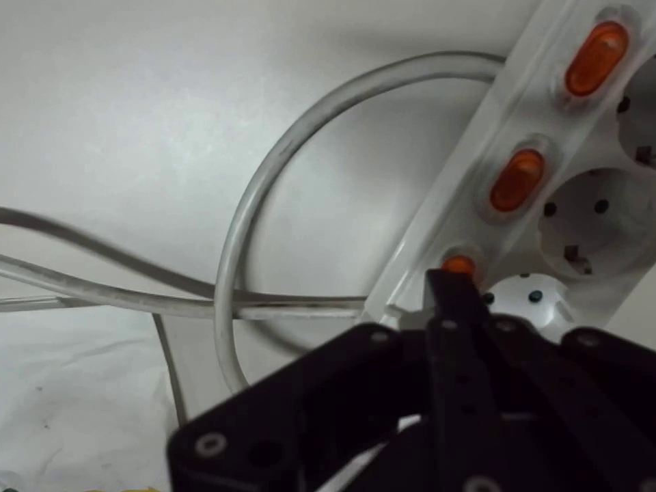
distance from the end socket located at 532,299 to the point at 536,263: 0.02 m
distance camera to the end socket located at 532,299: 0.19 m
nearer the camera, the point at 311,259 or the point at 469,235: The point at 469,235
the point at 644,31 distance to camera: 0.14 m
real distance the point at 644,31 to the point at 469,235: 0.08 m
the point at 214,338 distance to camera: 0.24 m
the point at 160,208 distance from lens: 0.23 m
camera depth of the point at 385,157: 0.21 m
